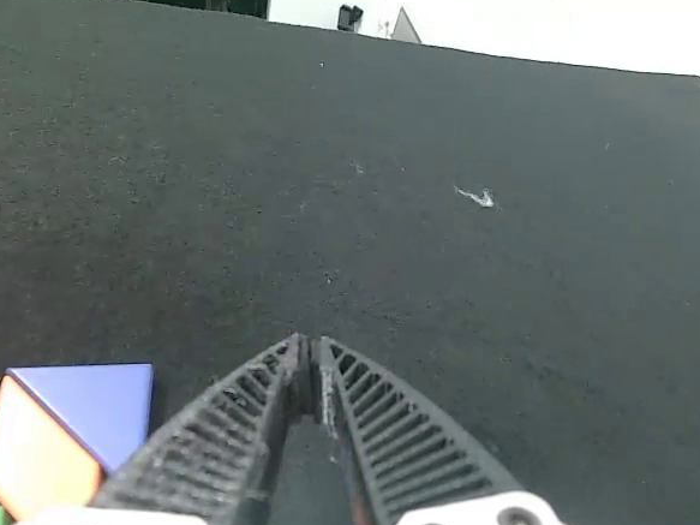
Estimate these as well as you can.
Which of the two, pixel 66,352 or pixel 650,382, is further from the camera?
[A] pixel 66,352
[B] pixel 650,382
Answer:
B
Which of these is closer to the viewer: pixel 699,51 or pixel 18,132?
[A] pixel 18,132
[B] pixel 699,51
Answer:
A
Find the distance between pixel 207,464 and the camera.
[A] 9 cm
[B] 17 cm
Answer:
A
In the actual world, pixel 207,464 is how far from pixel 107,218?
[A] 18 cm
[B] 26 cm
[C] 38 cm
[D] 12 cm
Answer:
A
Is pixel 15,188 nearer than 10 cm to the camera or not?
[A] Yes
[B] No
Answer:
B
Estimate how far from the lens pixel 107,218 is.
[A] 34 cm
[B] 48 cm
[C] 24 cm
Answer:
C
